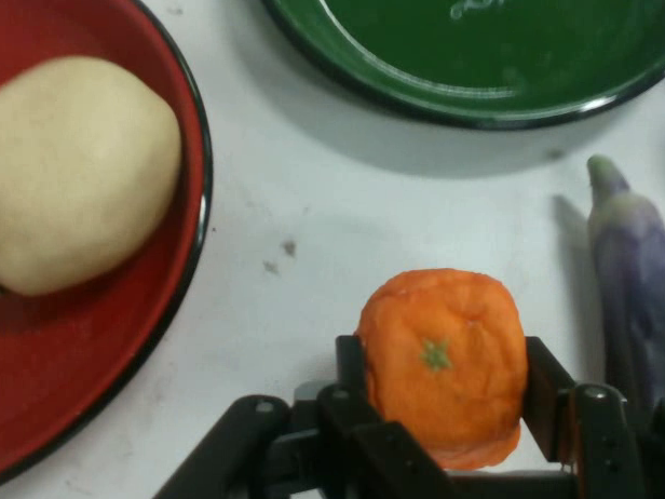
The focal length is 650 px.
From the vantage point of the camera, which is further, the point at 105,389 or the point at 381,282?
the point at 381,282

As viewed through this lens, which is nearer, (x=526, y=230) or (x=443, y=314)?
(x=443, y=314)

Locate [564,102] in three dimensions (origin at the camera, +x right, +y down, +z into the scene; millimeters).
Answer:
(99, -63, 282)

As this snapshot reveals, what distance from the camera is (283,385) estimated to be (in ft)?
0.881

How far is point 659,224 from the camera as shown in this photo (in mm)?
265

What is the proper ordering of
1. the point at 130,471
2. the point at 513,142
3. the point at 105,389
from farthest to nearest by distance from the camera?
the point at 513,142 > the point at 130,471 > the point at 105,389

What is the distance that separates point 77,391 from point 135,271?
0.169ft

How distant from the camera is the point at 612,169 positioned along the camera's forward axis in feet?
0.918

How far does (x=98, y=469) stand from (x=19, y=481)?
3.0 centimetres

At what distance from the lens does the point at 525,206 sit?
0.964 feet

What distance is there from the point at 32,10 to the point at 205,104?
0.295 feet

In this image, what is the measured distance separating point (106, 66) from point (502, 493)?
0.212m

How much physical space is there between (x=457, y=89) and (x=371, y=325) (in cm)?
17.0

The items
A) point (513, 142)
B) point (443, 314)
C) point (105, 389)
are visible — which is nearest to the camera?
point (443, 314)

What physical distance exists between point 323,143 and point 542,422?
180 mm

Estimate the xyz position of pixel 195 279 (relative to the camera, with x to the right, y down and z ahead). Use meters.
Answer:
(-0.058, 0.013, 0.280)

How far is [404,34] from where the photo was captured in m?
0.313

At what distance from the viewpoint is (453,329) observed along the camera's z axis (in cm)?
16.4

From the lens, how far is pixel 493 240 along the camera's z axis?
0.289m

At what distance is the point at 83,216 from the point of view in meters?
0.229

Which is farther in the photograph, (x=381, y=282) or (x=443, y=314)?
(x=381, y=282)

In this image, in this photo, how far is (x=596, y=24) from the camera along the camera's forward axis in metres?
0.316

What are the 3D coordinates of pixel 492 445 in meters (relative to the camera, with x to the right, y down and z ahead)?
(0.040, 0.049, 0.164)
